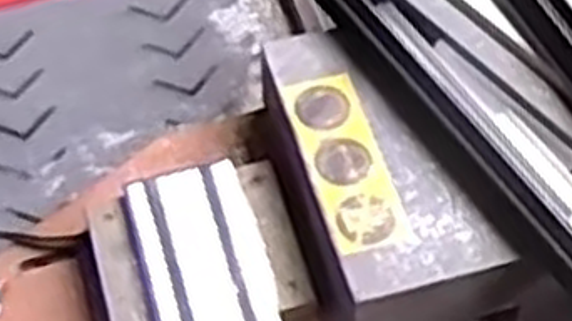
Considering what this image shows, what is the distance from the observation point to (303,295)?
0.821 m

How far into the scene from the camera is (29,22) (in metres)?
1.050

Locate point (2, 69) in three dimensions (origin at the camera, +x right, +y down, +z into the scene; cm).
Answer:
(-23.8, -7.6, 102.3)

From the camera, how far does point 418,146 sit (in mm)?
836

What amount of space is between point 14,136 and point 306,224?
0.284m

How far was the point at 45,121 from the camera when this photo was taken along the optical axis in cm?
99.7

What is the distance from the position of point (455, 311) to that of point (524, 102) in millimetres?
156

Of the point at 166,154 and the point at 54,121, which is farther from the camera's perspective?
the point at 54,121

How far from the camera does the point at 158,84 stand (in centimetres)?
100.7

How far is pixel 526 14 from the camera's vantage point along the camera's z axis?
877mm

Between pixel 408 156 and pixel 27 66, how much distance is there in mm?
370

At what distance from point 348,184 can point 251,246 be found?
0.265ft

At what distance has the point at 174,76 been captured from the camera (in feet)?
3.319

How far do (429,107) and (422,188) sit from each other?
0.071 m

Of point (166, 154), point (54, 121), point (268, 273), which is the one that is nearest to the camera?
point (268, 273)

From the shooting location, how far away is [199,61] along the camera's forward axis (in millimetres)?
1018

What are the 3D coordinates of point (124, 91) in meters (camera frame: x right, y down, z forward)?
(-0.134, -0.058, 1.004)

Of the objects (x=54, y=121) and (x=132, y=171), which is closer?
(x=132, y=171)

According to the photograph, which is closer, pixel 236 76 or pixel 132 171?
pixel 132 171

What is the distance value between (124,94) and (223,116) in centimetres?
8.7

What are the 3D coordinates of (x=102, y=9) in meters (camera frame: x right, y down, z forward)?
(-0.159, -0.132, 1.056)

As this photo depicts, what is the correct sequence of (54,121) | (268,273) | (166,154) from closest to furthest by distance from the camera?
(268,273) → (166,154) → (54,121)

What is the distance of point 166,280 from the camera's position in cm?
82.5
